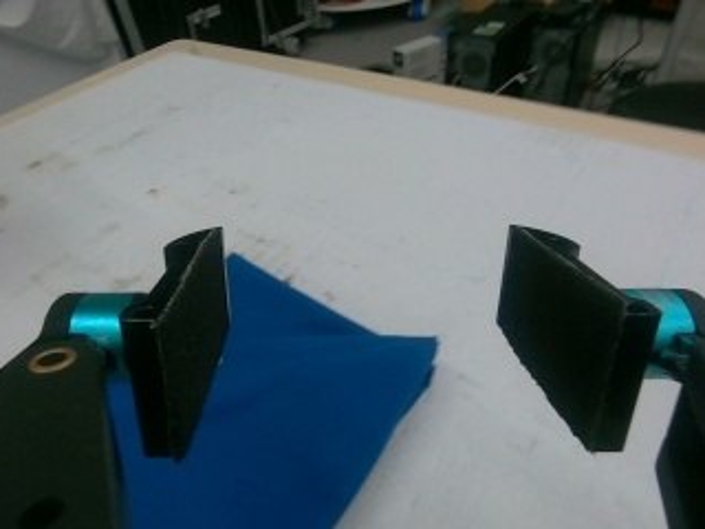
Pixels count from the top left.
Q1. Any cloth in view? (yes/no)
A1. yes

